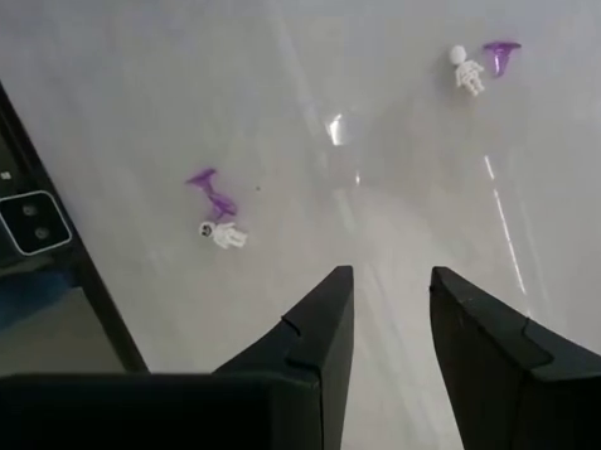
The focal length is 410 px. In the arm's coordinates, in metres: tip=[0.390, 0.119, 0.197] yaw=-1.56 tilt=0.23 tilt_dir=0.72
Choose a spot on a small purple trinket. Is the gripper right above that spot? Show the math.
Small purple trinket: at (226, 209)
Spot straight below the gripper: (417, 196)
Error right in the picture ≈ -0.143 m
Error up in the picture ≈ -0.012 m
Picture right, in the arm's axes = (cos(yaw), sin(yaw)) = (cos(-1.56), sin(-1.56)) = (0.011, -1.000)
Picture up, in the arm's axes = (-sin(yaw), cos(yaw)) = (1.000, 0.011)
Move = error right × picture right + error up × picture up = -0.143 × (0.011, -1.000) + (-0.012) × (1.000, 0.011) = (-0.014, 0.143) m
Goal = tip + move = (0.390, 0.119) + (-0.014, 0.143) = (0.376, 0.262) m
Length of the move = √((-0.014)² + 0.143²) = 0.144 m
Lined up (within 0.02 m)? 0.144 ≥ 0.02, so no
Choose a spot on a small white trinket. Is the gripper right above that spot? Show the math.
Small white trinket: at (469, 69)
Spot straight below the gripper: (417, 196)
Error right in the picture ≈ 0.032 m
Error up in the picture ≈ 0.087 m
Picture right, in the arm's axes = (cos(yaw), sin(yaw)) = (cos(-1.56), sin(-1.56)) = (0.011, -1.000)
Picture up, in the arm's axes = (-sin(yaw), cos(yaw)) = (1.000, 0.011)
Move = error right × picture right + error up × picture up = 0.032 × (0.011, -1.000) + 0.087 × (1.000, 0.011) = (0.087, -0.031) m
Goal = tip + move = (0.390, 0.119) + (0.087, -0.031) = (0.477, 0.088) m
Length of the move = √(0.087² + (-0.031)²) = 0.092 m
Lined up (within 0.02 m)? 0.092 ≥ 0.02, so no
